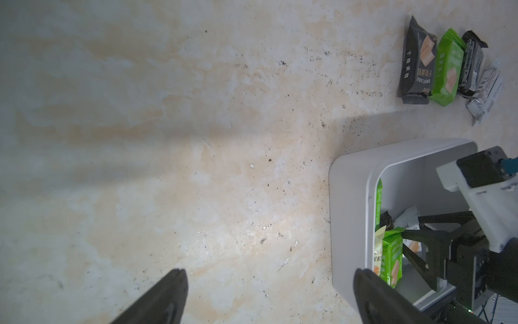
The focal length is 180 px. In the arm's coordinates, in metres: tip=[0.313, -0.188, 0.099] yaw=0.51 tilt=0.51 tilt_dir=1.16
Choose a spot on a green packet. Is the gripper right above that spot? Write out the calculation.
Green packet: at (452, 45)
Going straight down, the gripper lands at: (225, 208)
Error right in the picture: about 0.301 m
Error up in the picture: about 0.171 m
Picture right, in the arm's axes = (cos(yaw), sin(yaw)) = (cos(0.51), sin(0.51)) = (0.873, 0.488)
Picture up, in the arm's axes = (-sin(yaw), cos(yaw)) = (-0.488, 0.873)
Move = error right * picture right + error up * picture up = 0.301 * (0.873, 0.488) + 0.171 * (-0.488, 0.873) = (0.179, 0.296) m
New position = tip + move = (0.313, -0.188) + (0.179, 0.296) = (0.492, 0.108) m
Distance to move = sqrt(0.179^2 + 0.296^2) = 0.346 m
Lined up (within 0.02 m)? 0.346 >= 0.02, so no
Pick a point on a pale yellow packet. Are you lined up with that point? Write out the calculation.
Pale yellow packet: at (380, 233)
Going straight down, the gripper lands at: (225, 208)
Error right in the picture: about 0.178 m
Error up in the picture: about -0.047 m
Picture right, in the arm's axes = (cos(yaw), sin(yaw)) = (cos(0.51), sin(0.51)) = (0.873, 0.488)
Picture up, in the arm's axes = (-sin(yaw), cos(yaw)) = (-0.488, 0.873)
Move = error right * picture right + error up * picture up = 0.178 * (0.873, 0.488) + (-0.047) * (-0.488, 0.873) = (0.178, 0.046) m
New position = tip + move = (0.313, -0.188) + (0.178, 0.046) = (0.491, -0.142) m
Distance to move = sqrt(0.178^2 + 0.046^2) = 0.184 m
Lined up (within 0.02 m)? 0.184 >= 0.02, so no
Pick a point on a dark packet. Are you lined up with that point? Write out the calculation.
Dark packet: at (419, 51)
Going straight down, the gripper lands at: (225, 208)
Error right in the picture: about 0.235 m
Error up in the picture: about 0.155 m
Picture right, in the arm's axes = (cos(yaw), sin(yaw)) = (cos(0.51), sin(0.51)) = (0.873, 0.488)
Picture up, in the arm's axes = (-sin(yaw), cos(yaw)) = (-0.488, 0.873)
Move = error right * picture right + error up * picture up = 0.235 * (0.873, 0.488) + 0.155 * (-0.488, 0.873) = (0.130, 0.250) m
New position = tip + move = (0.313, -0.188) + (0.130, 0.250) = (0.443, 0.062) m
Distance to move = sqrt(0.130^2 + 0.250^2) = 0.282 m
Lined up (within 0.02 m)? 0.282 >= 0.02, so no
